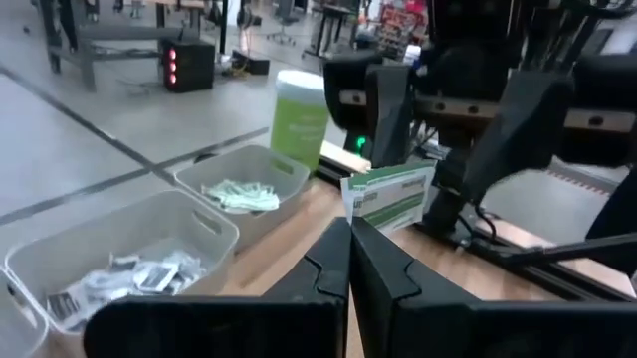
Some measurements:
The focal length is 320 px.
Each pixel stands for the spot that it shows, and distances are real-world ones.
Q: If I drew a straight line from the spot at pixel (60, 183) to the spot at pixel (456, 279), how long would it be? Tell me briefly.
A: Best guess: 2.20 m.
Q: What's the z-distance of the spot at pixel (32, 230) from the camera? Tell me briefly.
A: About 1.53 m.
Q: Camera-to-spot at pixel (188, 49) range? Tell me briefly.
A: Depth: 3.42 m.
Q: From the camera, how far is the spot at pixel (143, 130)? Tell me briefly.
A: Maybe 2.65 m.
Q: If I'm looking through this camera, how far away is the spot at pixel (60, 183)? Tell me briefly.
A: It's 1.86 m away.
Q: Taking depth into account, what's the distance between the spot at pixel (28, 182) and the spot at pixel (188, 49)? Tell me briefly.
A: The distance is about 2.16 m.
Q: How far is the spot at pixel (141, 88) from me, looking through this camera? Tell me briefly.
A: That's 3.44 m.
